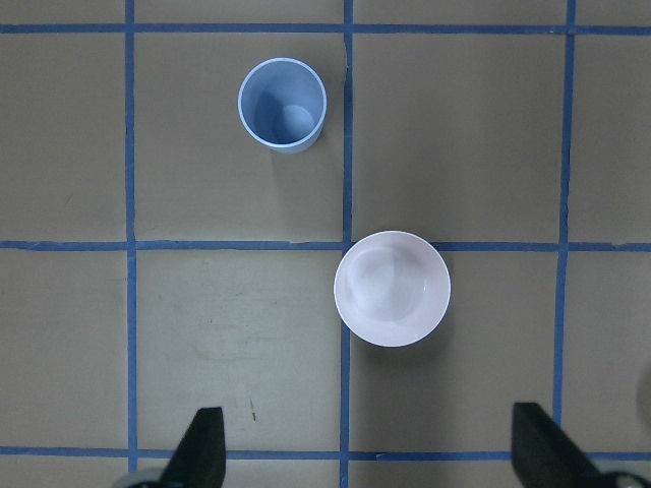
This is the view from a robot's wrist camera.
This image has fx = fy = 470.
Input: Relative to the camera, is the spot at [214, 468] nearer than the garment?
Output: not visible
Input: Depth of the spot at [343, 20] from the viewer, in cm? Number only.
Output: 51.7
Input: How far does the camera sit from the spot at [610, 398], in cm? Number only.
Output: 53.1
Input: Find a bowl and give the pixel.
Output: [394, 288]
